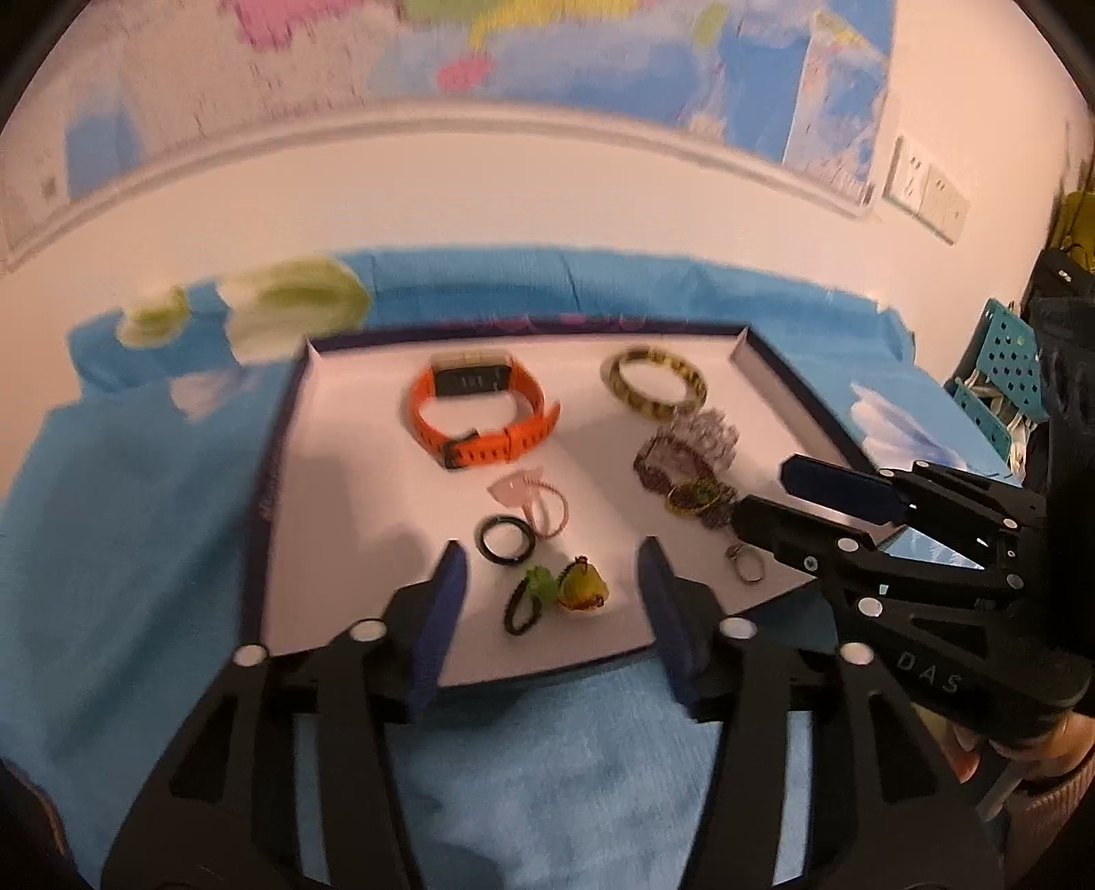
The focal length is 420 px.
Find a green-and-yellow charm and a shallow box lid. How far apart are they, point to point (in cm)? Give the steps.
Green-and-yellow charm: at (569, 589), depth ≈ 14.8 cm
Shallow box lid: at (753, 357), depth ≈ 27.9 cm
Difference in the image plane ≈ 18.3 cm
Depth difference = 27.9 − 14.8 = 13.1 cm
Total distance = √(difference in the image plane² + depth difference²) = √(18.3² + 13.1²) = 22.5 cm
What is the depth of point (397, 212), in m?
0.254
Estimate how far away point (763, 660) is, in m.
0.063
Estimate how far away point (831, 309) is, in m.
0.382
